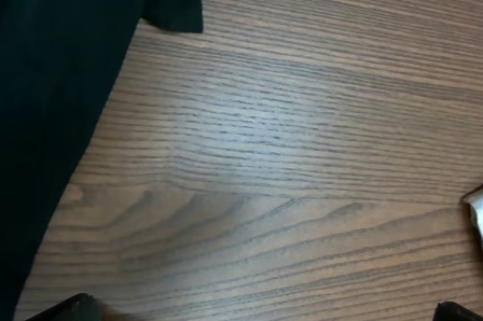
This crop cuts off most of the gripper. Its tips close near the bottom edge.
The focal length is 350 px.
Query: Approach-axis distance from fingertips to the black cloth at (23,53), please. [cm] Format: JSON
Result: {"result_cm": 12.1}
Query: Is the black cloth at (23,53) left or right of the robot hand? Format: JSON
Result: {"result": "left"}
